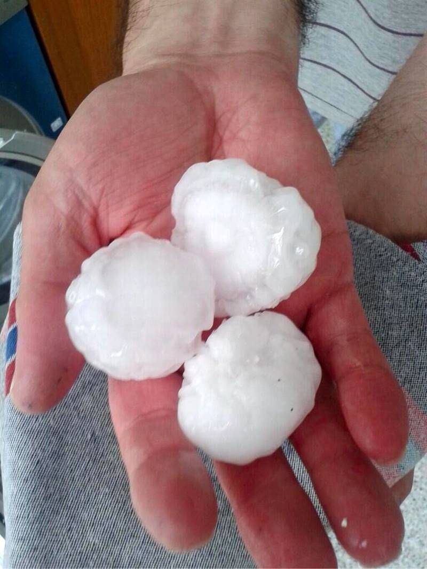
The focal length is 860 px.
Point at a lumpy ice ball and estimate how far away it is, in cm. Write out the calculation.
Location: (245, 234)
Opposite edges: (192, 166), (291, 291)
Size in pixels = sqrt((291 - 192)^2 + (291 - 166)^2) = 159 px
True size: about 4.8 cm
Depth = focal length * true size / size in pixels = 860 * 4.8 / 159 = 26.0 cm
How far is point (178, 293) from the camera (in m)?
0.244
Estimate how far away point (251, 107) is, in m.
0.291
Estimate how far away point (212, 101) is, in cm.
29.7
